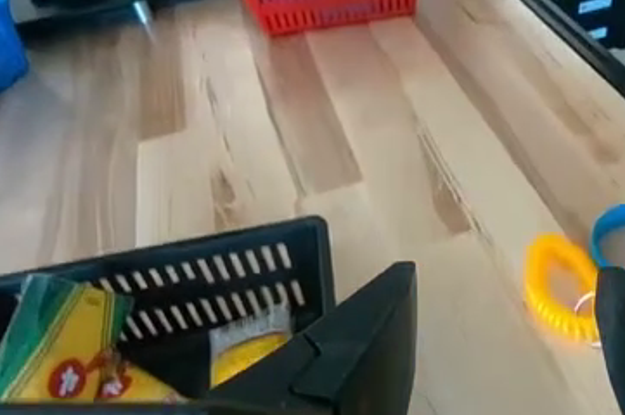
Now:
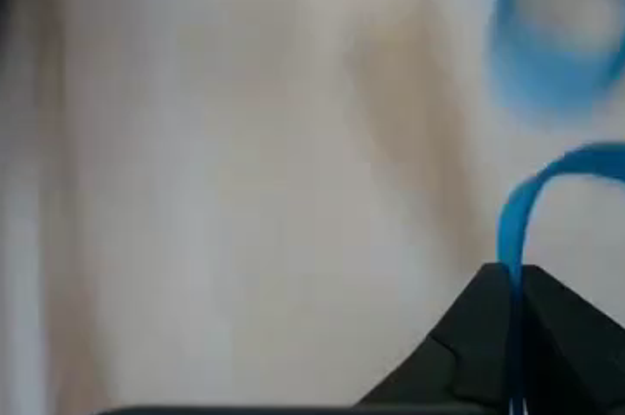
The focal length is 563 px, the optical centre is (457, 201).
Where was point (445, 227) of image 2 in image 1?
out of view
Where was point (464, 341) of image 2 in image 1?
on the gripper
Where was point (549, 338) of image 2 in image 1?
on the gripper
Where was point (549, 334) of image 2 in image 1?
on the gripper
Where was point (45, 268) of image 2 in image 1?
out of view
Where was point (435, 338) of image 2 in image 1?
on the gripper
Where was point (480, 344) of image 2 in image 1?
on the gripper
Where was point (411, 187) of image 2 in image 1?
out of view
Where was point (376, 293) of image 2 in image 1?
out of view
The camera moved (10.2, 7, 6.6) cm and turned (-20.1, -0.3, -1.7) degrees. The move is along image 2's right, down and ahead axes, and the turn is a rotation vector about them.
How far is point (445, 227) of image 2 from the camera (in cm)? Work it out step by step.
Same point in image 1: out of view, so can't triangulate
Depth by eye ≈ 14.8 cm
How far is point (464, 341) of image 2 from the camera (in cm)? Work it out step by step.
Same point in image 1: it moves with the camera, so can't triangulate
Depth by eye ≈ 7.4 cm
